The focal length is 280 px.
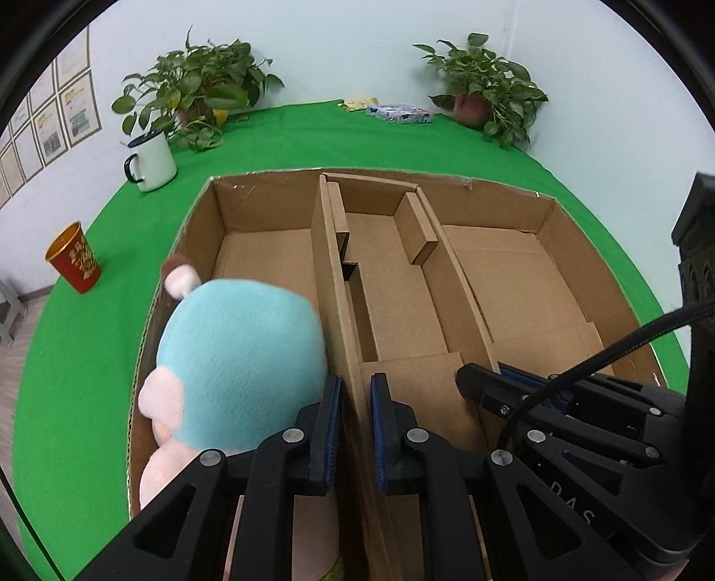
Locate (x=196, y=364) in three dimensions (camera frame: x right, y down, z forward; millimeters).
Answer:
(-66, 23, 97)

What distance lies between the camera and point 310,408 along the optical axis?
0.096 meters

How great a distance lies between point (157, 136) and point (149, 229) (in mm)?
208

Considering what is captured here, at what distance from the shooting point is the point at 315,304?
0.809 feet

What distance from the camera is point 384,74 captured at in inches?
28.58

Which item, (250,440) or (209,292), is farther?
(209,292)

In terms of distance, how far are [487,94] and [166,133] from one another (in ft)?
2.992

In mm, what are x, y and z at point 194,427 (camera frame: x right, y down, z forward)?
(-63, 46, 86)

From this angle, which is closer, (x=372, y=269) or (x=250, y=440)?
(x=250, y=440)

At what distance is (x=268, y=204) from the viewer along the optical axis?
27.2 cm

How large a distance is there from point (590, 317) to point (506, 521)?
0.348m

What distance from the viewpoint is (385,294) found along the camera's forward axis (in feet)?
0.616

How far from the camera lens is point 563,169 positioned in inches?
22.99

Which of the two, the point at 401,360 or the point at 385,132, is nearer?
the point at 401,360

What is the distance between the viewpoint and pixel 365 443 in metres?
0.101

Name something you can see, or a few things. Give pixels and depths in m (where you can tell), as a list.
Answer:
- white enamel mug [152, 163]: 0.352 m
- red paper cup [74, 264]
- large open cardboard box [577, 250]: 0.276 m
- flat patterned packet [400, 113]: 0.644 m
- green cloth [81, 358]
- cable [626, 344]

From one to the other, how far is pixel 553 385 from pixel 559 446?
0.075ft

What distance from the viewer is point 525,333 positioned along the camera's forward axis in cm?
24.3
